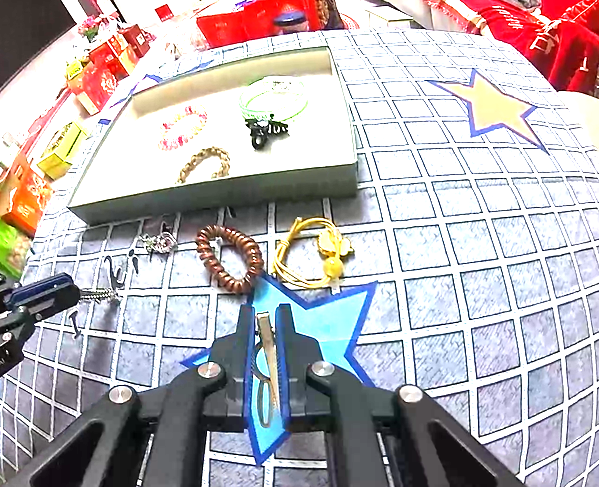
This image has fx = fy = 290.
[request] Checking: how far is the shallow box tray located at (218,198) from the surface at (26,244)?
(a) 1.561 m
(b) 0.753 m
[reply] a
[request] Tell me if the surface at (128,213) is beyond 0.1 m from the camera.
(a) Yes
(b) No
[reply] a
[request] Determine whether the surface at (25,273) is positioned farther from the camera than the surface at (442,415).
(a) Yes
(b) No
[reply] a
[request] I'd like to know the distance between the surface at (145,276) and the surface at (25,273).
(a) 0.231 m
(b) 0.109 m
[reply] a
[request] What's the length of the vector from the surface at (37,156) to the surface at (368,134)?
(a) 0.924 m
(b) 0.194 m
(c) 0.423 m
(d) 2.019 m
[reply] d
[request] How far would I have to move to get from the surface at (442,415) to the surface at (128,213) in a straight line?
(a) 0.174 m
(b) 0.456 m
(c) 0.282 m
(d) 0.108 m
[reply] c
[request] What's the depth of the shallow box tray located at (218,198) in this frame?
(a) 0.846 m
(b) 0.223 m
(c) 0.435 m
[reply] b
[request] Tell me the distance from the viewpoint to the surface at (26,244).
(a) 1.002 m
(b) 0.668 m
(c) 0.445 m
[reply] a
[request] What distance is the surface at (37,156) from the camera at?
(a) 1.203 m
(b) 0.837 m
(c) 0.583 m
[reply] a
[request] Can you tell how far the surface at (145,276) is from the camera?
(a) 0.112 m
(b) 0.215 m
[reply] b
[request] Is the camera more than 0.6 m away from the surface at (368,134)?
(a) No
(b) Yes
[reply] a
